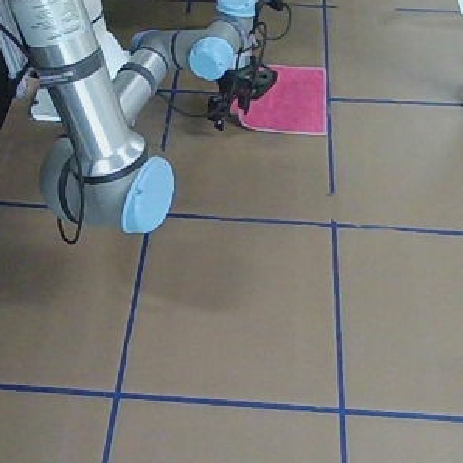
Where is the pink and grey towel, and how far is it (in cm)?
(295, 101), 144.8 cm
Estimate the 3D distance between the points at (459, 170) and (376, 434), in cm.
66.5
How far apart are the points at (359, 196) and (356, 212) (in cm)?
4.4
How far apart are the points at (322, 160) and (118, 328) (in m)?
0.613
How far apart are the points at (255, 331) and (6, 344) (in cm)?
47.2
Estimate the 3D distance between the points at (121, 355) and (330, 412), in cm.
39.2
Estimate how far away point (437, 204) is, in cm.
126.9
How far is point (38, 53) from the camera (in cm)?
71.2
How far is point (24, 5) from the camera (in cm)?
66.9
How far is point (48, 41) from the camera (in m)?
0.693
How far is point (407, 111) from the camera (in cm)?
144.3
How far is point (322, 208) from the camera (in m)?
1.262
